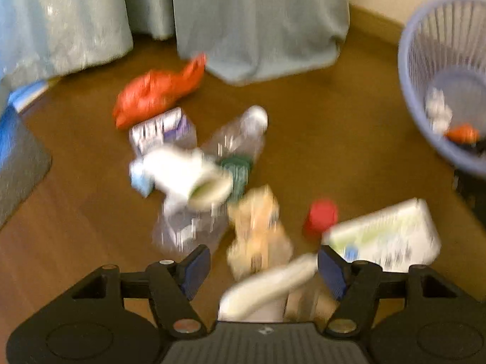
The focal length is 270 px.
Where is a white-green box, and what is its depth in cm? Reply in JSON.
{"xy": [385, 233], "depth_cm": 25.2}
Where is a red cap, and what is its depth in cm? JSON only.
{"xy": [320, 217], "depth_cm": 26.8}
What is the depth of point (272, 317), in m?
0.231
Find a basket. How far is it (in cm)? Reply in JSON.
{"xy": [478, 77], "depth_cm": 34.2}
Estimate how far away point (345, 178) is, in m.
0.336
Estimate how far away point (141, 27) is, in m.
0.479
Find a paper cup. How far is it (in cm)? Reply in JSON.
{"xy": [187, 176], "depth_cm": 21.9}
